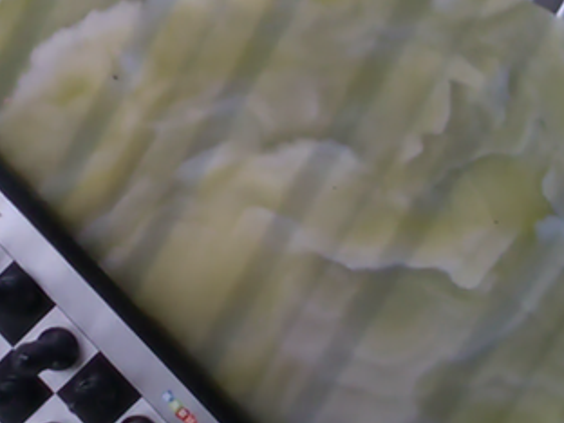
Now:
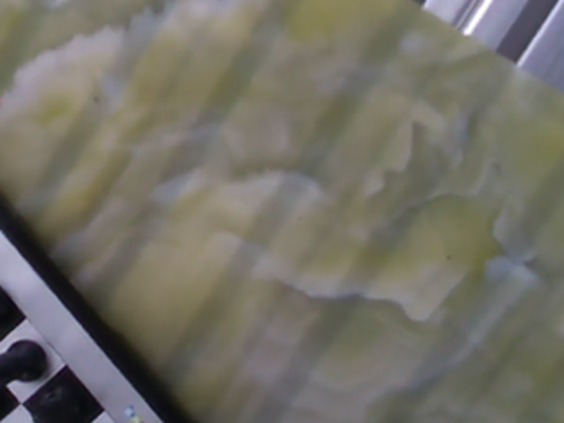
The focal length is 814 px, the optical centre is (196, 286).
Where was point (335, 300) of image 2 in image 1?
[377, 272]
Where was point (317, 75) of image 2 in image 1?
[346, 36]
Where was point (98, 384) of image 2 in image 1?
[133, 369]
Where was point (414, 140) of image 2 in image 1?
[453, 99]
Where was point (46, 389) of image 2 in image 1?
[79, 377]
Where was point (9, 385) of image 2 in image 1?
[41, 375]
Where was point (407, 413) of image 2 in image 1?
[459, 385]
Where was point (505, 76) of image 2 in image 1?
[544, 28]
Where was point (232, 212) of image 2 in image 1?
[263, 185]
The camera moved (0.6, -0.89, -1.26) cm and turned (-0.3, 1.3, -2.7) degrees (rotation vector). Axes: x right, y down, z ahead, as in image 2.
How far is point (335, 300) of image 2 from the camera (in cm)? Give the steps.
In image 1: (377, 272)
Lens distortion: small
Without the rotation = (377, 272) rotated by (0.3, -1.3, 2.7) degrees = (358, 276)
Shift in y = 276 - 300 = -24 px
Pixels from centre = 276 - 286 = -10 px
Depth = (focal length · move down - pixels from centre · move ahead) / shift = (814 · (-0.89) - (-10) · (-1.26)) / (-24) = (-724.46 - 12.6) / (-24) = -737.06 / (-24) = 30.7 cm
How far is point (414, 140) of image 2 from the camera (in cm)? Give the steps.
In image 1: (453, 99)
Lens distortion: small
Without the rotation = (453, 99) rotated by (0.3, -1.3, 2.7) degrees = (442, 108)
Shift in y = 108 - 140 = -32 px
Pixels from centre = 108 - 286 = -178 px
Depth = (focal length · move down - pixels from centre · move ahead) / shift = (814 · (-0.89) - (-178) · (-1.26)) / (-32) = (-724.46 - 224.28) / (-32) = -948.74 / (-32) = 29.6 cm
